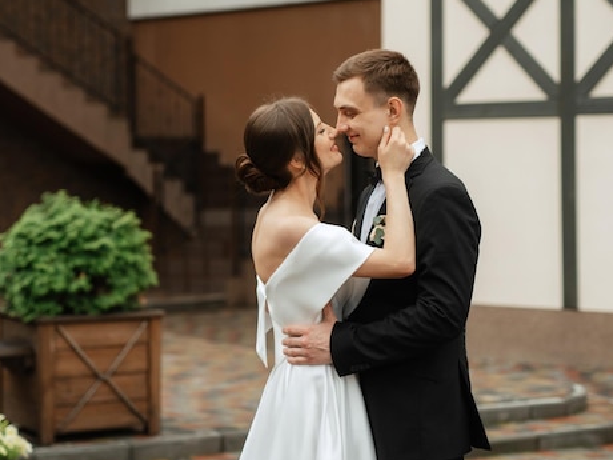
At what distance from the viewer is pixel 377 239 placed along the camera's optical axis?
152 inches

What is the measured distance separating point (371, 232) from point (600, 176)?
8118mm

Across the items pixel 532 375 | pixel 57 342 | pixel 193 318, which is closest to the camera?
pixel 57 342

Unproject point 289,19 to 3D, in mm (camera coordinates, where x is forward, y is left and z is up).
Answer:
(19789, 209, 2644)

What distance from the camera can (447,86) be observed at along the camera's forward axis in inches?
499

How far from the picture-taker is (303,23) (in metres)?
19.6

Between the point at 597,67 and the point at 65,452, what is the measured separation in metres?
5.59

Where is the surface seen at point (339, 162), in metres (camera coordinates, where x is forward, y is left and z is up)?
(3.87, -0.08, 0.17)

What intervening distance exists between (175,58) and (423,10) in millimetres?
8975

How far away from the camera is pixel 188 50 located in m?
21.2

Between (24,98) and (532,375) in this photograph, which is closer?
(532,375)

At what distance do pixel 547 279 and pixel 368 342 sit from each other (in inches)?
336

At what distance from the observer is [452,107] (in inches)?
497

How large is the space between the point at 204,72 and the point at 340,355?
1751 centimetres

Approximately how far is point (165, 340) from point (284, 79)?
7070 mm

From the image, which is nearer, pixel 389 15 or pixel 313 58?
pixel 389 15

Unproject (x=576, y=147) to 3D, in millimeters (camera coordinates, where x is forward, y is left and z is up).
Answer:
(11890, -2036, 623)

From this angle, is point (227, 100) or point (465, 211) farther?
point (227, 100)

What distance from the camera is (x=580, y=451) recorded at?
896 centimetres

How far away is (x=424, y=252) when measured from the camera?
3.74 m

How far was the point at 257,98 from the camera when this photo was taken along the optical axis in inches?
805

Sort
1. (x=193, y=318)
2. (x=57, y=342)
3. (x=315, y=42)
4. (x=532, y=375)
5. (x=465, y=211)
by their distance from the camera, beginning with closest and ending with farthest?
(x=465, y=211) < (x=57, y=342) < (x=532, y=375) < (x=193, y=318) < (x=315, y=42)

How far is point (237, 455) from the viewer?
844 cm
